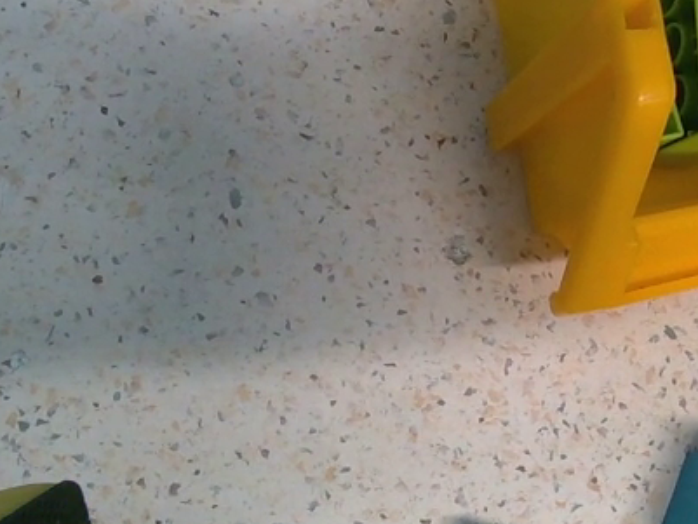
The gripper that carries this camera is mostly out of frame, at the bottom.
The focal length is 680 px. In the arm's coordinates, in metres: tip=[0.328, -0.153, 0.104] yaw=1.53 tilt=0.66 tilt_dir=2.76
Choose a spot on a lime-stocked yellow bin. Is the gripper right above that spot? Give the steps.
Lime-stocked yellow bin: at (577, 68)
Where the gripper would land: (326, 451)
Gap right in the image: about 0.043 m
Gap up in the image: about 0.084 m
Image right, in the arm's axes = (cos(yaw), sin(yaw)) = (cos(1.53), sin(1.53)) = (0.041, 0.999)
Image up, in the arm's axes = (-sin(yaw), cos(yaw)) = (-0.999, 0.041)
Move = gap right * image right + gap up * image up = 0.043 * (0.041, 0.999) + 0.084 * (-0.999, 0.041) = (-0.082, 0.046) m
Target = tip + move = (0.328, -0.153) + (-0.082, 0.046) = (0.246, -0.107) m
Length of the move = sqrt((-0.082)^2 + 0.046^2) = 0.094 m
Lined up (within 0.02 m)? 0.094 >= 0.02, so no
